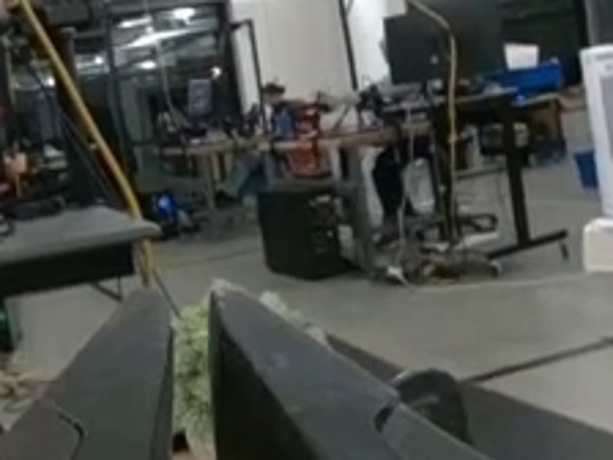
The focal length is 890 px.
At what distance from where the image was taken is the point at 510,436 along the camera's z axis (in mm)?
2689

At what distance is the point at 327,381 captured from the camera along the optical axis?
0.081 metres

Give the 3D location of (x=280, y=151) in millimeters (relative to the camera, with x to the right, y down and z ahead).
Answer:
(-166, -445, 5086)

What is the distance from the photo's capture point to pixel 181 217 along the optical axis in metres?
5.474

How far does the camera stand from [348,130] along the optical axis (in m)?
4.827

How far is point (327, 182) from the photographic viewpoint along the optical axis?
4702 mm

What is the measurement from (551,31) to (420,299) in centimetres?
234.6

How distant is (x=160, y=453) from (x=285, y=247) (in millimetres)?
4732

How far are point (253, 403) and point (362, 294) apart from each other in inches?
169.66

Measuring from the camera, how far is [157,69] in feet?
17.548

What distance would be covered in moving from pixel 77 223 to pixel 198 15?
4241mm

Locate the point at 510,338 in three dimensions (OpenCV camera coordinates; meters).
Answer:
(0.724, 0.393, 3.541)

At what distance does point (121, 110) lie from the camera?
17.458 ft

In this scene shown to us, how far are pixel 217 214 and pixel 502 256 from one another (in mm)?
1720

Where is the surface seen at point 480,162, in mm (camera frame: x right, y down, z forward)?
(850, -351, 4778)

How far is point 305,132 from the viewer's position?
507.1 centimetres

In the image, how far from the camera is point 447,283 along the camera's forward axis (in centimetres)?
446.8

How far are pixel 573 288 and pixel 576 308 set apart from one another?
29.2 centimetres
